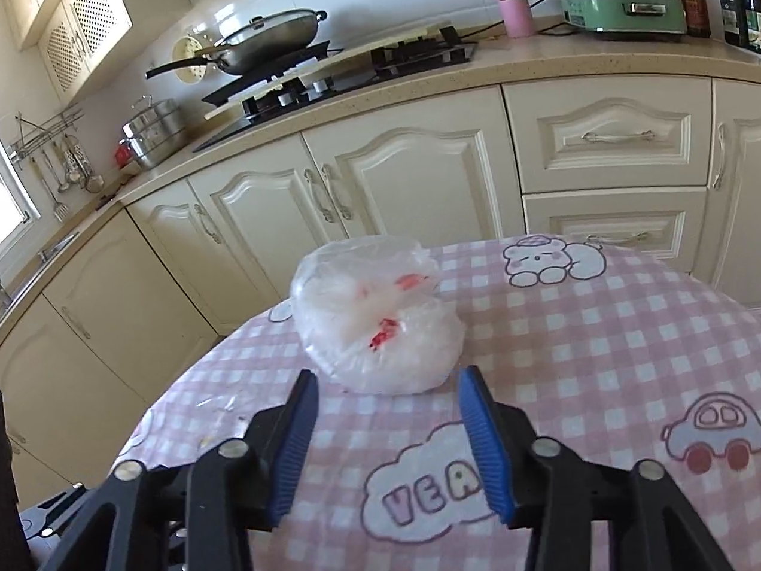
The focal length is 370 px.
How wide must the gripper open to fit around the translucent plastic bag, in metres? Somewhere near 0.086 m.
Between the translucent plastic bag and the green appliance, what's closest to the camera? It's the translucent plastic bag.
